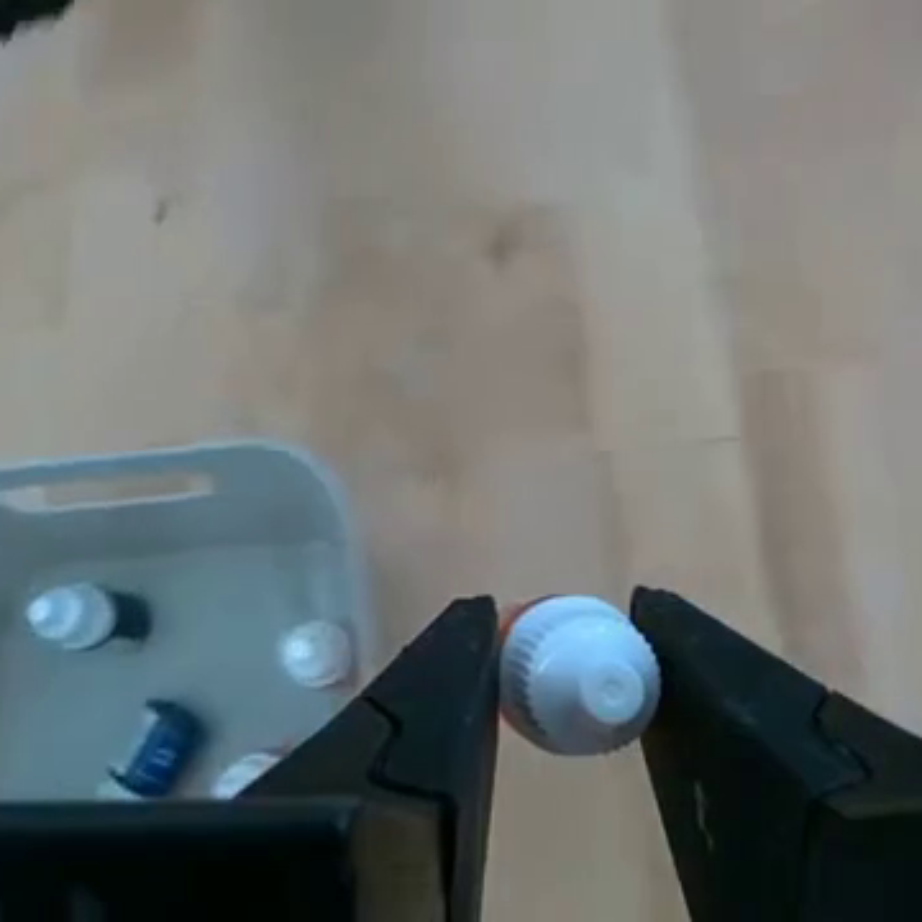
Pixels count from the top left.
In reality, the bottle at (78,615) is 1.8 centimetres wide.
